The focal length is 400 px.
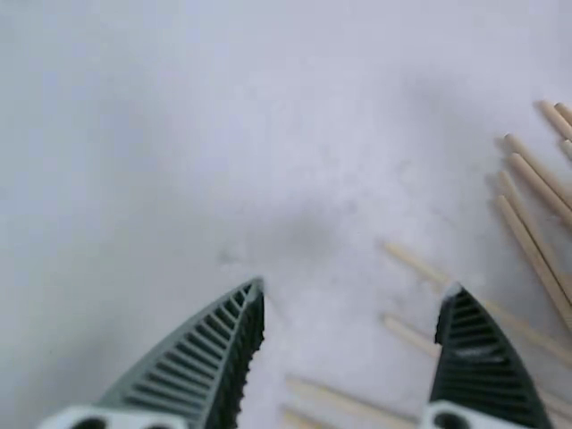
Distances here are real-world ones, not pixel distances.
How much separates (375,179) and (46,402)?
0.608ft

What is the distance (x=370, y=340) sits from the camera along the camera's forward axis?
0.185 m

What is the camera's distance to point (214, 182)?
0.212 m

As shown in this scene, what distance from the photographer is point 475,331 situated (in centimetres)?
10.1

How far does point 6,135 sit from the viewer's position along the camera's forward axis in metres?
0.222

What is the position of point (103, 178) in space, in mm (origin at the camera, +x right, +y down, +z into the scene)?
(-96, -19, 213)

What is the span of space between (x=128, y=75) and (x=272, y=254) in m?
0.137

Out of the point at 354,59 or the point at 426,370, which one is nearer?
the point at 426,370

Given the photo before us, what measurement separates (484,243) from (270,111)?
0.132 m

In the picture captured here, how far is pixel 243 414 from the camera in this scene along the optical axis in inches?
6.85

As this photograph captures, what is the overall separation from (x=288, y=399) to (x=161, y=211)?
109 millimetres

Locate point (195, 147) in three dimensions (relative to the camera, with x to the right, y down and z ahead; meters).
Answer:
(-0.050, -0.037, 0.219)

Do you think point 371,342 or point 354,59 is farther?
point 354,59

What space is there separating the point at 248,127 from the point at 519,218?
14.9 cm

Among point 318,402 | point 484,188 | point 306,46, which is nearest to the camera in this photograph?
point 318,402

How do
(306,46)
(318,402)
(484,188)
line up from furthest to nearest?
(306,46) → (484,188) → (318,402)

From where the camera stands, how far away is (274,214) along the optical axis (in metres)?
0.206

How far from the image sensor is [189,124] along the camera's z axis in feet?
0.735

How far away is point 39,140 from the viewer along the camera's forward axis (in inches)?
8.67

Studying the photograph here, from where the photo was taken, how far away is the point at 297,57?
241mm

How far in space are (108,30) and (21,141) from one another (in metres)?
0.086

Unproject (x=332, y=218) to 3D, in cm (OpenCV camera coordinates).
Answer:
(2.3, 0.2, 20.5)

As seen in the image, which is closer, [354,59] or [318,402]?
[318,402]
